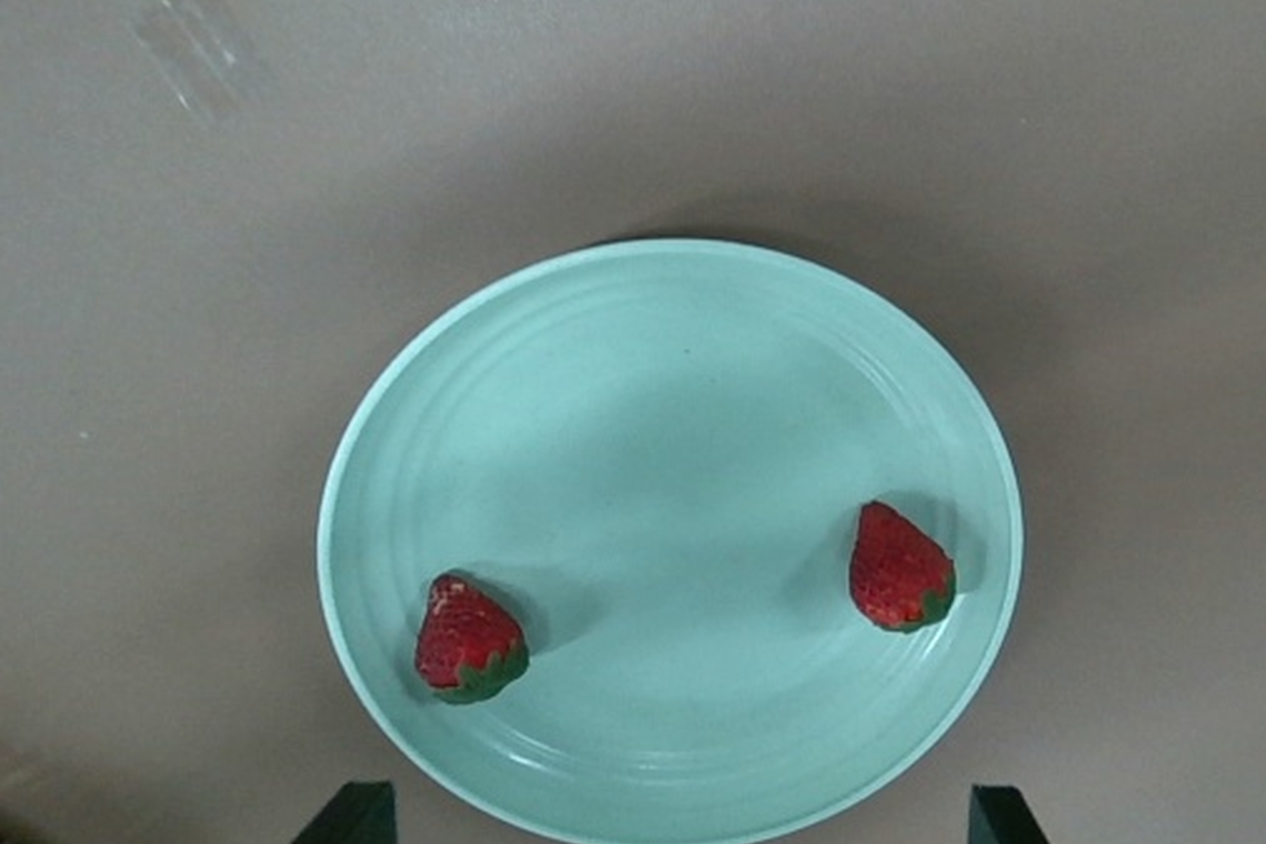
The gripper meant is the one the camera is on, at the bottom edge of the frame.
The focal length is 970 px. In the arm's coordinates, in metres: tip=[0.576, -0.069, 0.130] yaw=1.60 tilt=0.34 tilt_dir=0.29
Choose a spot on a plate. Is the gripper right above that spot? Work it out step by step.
Plate: at (667, 433)
Where the gripper would land: (668, 473)
Offset right in the picture ~ 0.000 m
Offset up in the picture ~ 0.012 m
Picture right, in the arm's axes = (cos(yaw), sin(yaw)) = (cos(1.60), sin(1.60)) = (-0.029, 1.000)
Picture up, in the arm's axes = (-sin(yaw), cos(yaw)) = (-1.000, -0.029)
Move = offset right * picture right + offset up * picture up = 0.000 * (-0.029, 1.000) + 0.012 * (-1.000, -0.029) = (-0.012, 0.000) m
New position = tip + move = (0.576, -0.069) + (-0.012, 0.000) = (0.564, -0.069) m
Distance to move = sqrt((-0.012)**2 + 0.000**2) = 0.012 m
Lined up (within 0.02 m)? 0.012 < 0.02, so yes
